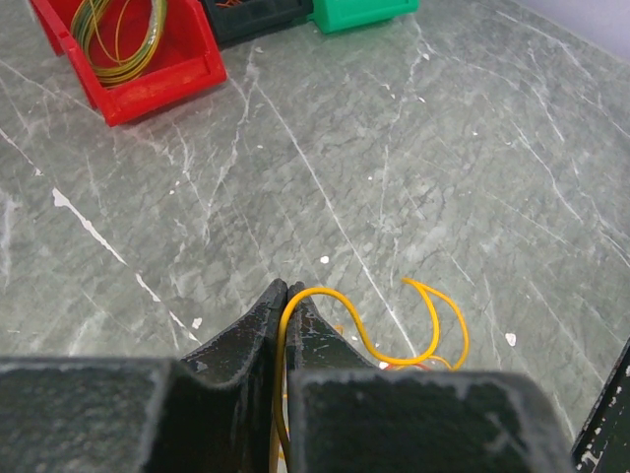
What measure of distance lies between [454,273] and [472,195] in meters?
0.088

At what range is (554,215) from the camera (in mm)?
403

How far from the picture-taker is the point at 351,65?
47.8cm

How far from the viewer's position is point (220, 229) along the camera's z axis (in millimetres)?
355

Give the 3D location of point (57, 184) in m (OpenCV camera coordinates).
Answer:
(-0.222, -0.044, 0.359)

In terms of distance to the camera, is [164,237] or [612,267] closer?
[164,237]

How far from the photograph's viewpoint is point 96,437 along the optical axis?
30 mm

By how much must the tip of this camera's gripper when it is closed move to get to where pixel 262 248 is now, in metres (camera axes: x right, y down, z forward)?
(-0.034, -0.008, 0.202)

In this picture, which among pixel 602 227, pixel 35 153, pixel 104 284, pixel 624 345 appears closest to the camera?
pixel 104 284

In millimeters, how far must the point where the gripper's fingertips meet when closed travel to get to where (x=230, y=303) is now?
187

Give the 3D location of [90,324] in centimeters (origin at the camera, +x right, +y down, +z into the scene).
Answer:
(-16.4, 6.4, 30.4)

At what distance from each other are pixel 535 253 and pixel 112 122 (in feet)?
1.278

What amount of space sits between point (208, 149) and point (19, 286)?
190 mm

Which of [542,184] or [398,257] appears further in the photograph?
[542,184]

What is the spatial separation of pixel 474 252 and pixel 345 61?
10.19 inches

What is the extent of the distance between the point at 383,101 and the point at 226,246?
23.5cm

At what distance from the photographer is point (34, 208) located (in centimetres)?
34.5

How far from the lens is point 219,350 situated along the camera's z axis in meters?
0.085

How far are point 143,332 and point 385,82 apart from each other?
0.354 metres

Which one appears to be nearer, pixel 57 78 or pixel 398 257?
pixel 398 257

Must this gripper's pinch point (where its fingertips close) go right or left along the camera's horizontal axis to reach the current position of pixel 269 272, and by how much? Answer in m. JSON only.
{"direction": "left", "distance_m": 0.028}

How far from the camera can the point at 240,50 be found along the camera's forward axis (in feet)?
1.540

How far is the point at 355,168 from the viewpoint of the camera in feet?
1.325

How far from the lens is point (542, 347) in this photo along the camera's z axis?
1.102 ft

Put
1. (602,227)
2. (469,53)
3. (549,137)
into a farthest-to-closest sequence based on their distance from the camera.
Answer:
(469,53) > (549,137) > (602,227)

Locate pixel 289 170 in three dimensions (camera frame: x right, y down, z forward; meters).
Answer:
(-0.023, -0.061, 0.394)

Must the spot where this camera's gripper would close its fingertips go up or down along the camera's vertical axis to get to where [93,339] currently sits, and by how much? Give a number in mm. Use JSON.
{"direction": "down", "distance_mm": 55}
